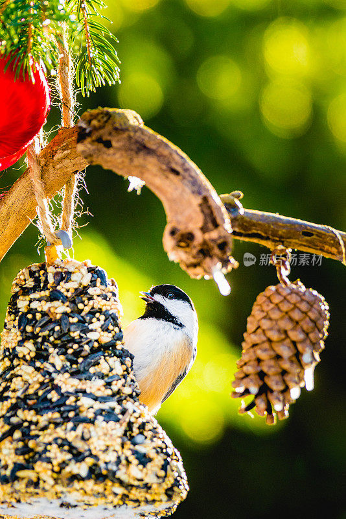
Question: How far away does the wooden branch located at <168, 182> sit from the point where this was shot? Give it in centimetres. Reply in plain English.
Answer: From where the picture was taken, the wooden branch located at <168, 182> is about 42.8 centimetres away.

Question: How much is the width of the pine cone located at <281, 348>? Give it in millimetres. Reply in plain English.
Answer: For the pine cone located at <281, 348>, the width is 46 millimetres.

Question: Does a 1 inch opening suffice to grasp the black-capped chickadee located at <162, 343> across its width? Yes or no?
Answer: No.

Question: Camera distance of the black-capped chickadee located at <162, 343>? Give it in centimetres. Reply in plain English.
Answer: Measured from the camera, the black-capped chickadee located at <162, 343> is 56.6 centimetres away.

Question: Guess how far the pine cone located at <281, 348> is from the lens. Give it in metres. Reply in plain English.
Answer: The depth of the pine cone located at <281, 348> is 0.466 metres.

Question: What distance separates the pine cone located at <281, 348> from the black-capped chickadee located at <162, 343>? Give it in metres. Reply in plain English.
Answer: Between the pine cone located at <281, 348> and the black-capped chickadee located at <162, 343>, the distance is 0.121 metres.

